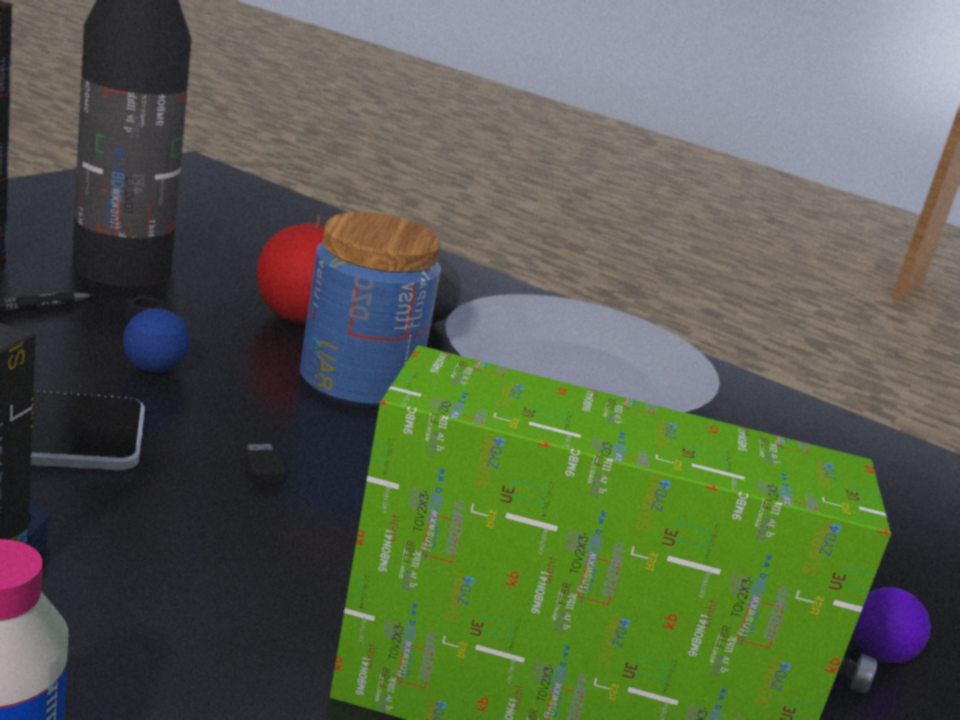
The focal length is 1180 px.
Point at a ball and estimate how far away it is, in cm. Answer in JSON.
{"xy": [156, 340], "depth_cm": 75.8}
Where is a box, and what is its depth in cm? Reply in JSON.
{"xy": [596, 557], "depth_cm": 47.7}
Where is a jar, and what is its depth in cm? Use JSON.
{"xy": [368, 304], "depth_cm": 75.8}
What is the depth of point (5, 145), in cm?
84.7
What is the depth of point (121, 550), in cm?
60.0
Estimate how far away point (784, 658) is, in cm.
47.8
